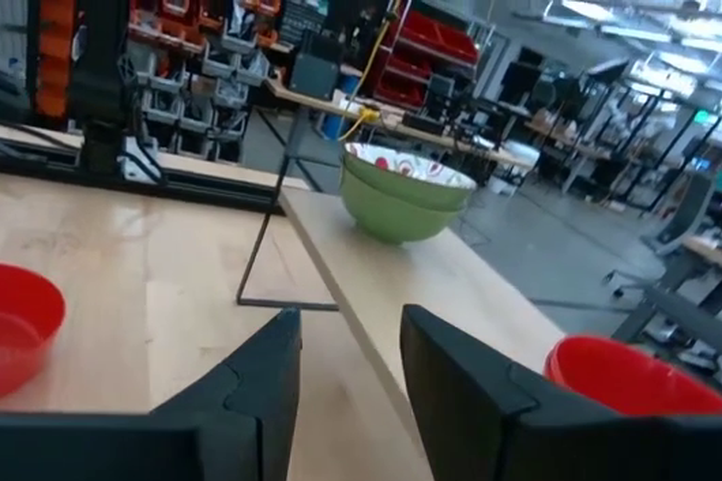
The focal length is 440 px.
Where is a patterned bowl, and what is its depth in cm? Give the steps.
Pixel: (413, 185)
Endpoints: (342, 155), (466, 197)
Size in the image = √((466 − 342)² + (197 − 155)²) = 131 px
Real size ≈ 10.2 cm
Distance = focal length × real size ÷ size in the image = 440 × 10.2 ÷ 131 = 34.3 cm
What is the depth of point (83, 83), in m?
0.54
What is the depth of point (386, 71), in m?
3.53
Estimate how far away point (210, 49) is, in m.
2.09
